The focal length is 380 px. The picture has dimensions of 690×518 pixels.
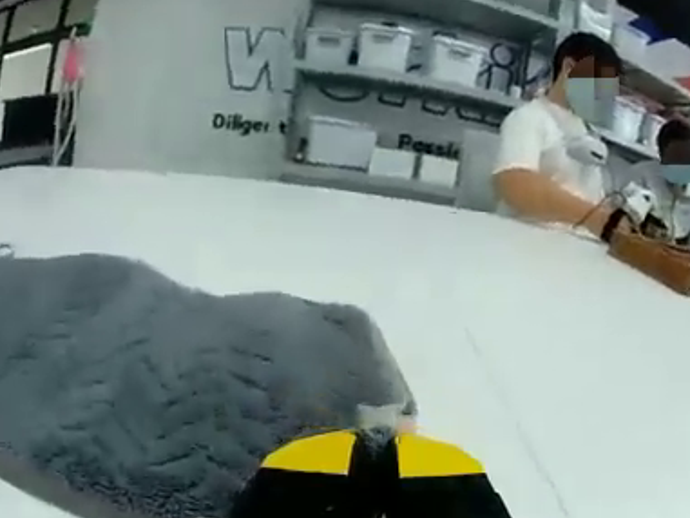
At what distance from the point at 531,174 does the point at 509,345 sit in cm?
78.2

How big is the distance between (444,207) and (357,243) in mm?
502

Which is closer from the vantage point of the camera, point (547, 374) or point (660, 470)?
point (660, 470)

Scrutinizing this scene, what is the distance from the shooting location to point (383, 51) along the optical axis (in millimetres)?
1742

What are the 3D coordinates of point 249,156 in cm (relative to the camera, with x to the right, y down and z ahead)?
(-66.8, -70.6, 253.5)

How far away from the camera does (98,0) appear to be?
76.78 inches

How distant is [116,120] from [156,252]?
266.8cm

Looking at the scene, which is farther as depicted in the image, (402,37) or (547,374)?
(402,37)

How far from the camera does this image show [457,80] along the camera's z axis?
180.4 centimetres

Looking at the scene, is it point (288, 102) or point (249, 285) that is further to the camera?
point (288, 102)

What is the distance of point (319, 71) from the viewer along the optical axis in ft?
6.076

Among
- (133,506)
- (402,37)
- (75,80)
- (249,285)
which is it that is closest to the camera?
(133,506)

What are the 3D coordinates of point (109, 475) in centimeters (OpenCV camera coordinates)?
(-8.4, 7.6, 10.0)

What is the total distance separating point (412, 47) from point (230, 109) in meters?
1.306

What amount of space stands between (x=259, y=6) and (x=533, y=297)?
270.3 centimetres

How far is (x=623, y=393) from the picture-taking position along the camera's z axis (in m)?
0.193

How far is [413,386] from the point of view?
196 millimetres

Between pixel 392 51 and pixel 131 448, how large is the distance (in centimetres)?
199.9

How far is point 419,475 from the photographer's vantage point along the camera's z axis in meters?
0.081

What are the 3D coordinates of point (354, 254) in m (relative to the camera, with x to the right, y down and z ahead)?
(0.010, -0.005, 0.422)

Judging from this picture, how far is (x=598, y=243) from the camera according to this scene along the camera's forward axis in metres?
0.784

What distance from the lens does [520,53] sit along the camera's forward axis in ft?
7.447

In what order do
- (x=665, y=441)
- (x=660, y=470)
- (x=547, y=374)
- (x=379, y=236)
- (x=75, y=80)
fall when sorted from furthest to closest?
(x=75, y=80) > (x=379, y=236) > (x=547, y=374) > (x=665, y=441) > (x=660, y=470)
